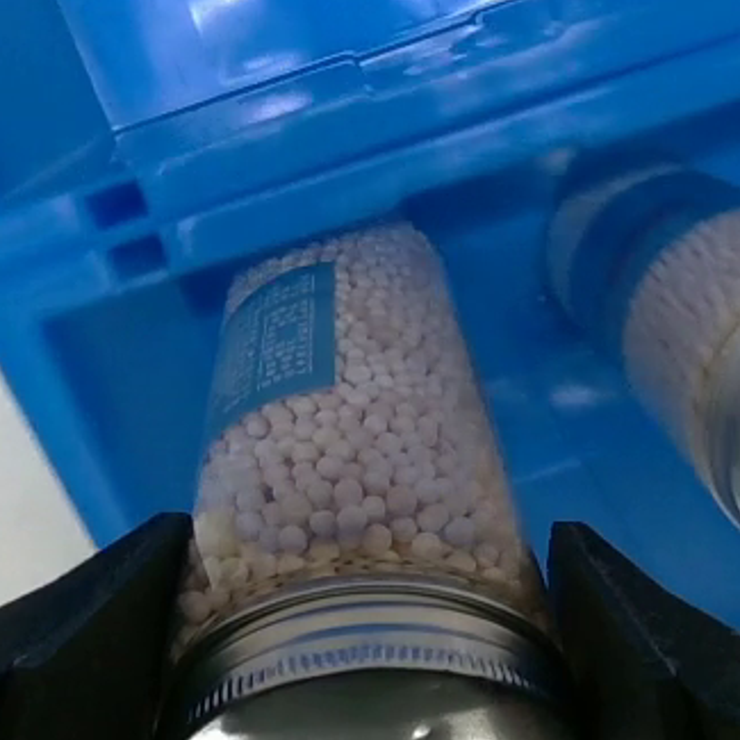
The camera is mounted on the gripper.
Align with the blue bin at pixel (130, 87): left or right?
left
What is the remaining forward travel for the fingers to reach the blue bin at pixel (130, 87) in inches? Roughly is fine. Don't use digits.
six inches
